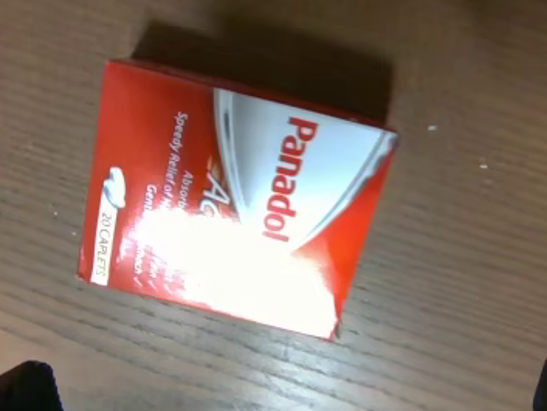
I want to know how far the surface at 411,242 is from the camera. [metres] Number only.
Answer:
0.180
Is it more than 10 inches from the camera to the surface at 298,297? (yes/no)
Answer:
no
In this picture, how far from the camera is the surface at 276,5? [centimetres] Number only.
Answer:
16.0
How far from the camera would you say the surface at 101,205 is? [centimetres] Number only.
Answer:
15.1
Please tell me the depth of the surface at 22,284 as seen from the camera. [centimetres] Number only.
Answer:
19.6
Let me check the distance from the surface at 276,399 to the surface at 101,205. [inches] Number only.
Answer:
4.2
